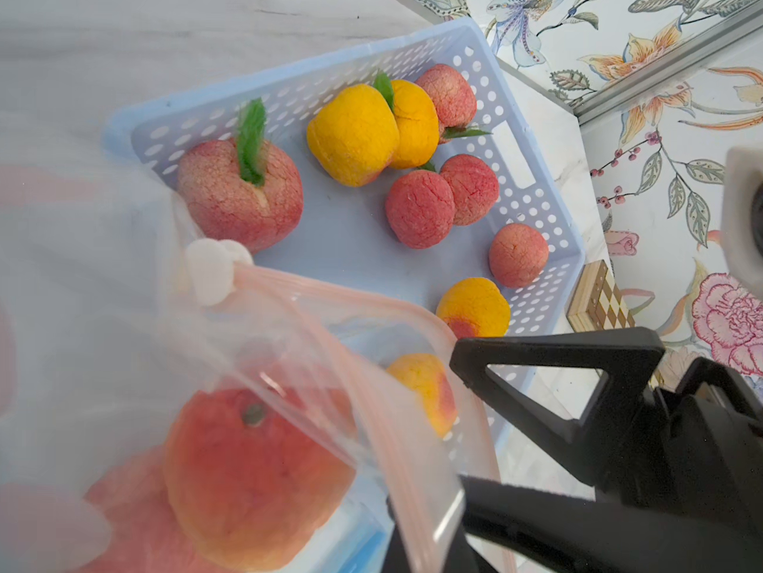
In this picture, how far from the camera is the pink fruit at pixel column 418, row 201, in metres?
0.307 metres
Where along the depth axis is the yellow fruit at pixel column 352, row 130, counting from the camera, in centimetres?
26.4 centimetres
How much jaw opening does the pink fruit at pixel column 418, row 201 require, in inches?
2.2 inches
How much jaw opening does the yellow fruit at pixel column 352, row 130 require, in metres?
0.060 metres
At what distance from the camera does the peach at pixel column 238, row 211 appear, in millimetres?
204 millimetres
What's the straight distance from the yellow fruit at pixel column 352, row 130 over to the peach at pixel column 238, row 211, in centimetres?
9.7 centimetres
